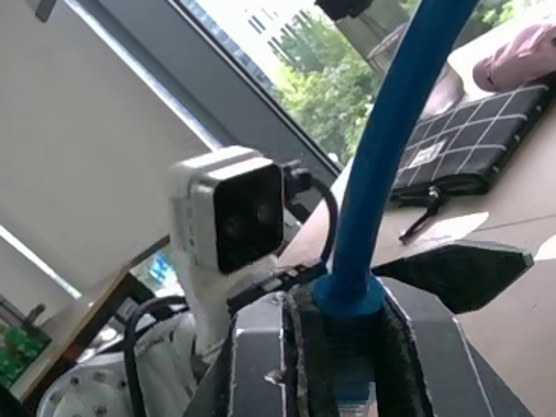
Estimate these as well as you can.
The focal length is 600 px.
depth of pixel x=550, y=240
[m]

0.366 m

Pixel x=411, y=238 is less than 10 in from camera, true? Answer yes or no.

no

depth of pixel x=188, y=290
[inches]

9.9 in

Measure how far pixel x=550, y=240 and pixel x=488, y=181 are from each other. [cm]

11.3 cm

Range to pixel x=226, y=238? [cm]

24.1 cm

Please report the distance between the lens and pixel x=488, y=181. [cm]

47.2 cm

